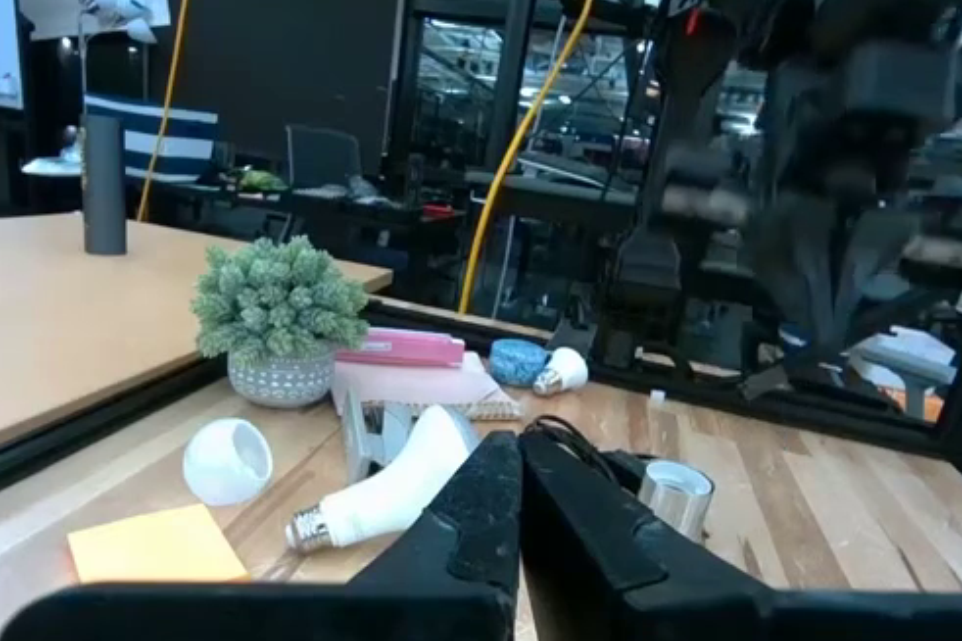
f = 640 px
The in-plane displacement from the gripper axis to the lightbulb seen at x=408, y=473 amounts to 34 millimetres to the left and 152 millimetres down.
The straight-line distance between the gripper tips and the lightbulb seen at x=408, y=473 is 296 millimetres.
